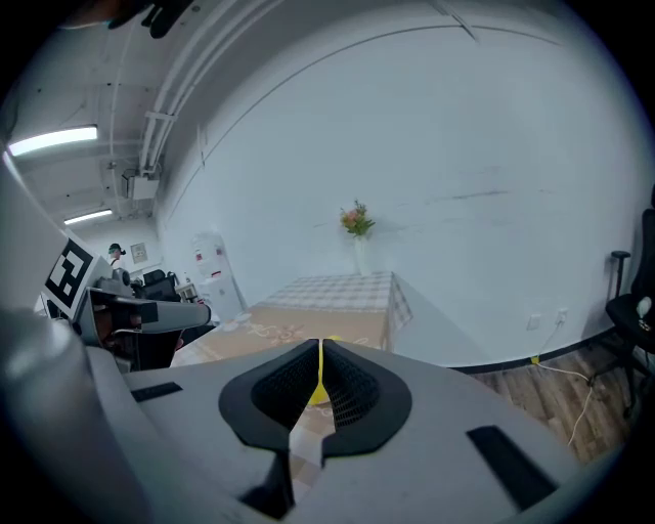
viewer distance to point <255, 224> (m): 1.141
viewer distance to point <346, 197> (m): 0.762
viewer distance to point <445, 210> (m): 0.565
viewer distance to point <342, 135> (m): 0.667
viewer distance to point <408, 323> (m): 0.774
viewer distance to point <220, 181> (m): 1.237
